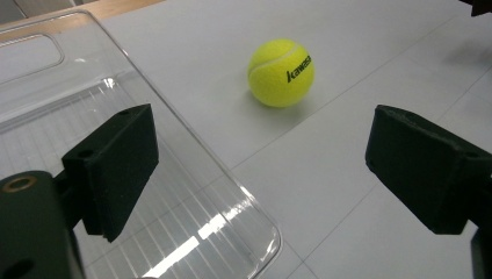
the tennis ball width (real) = 0.061 m.
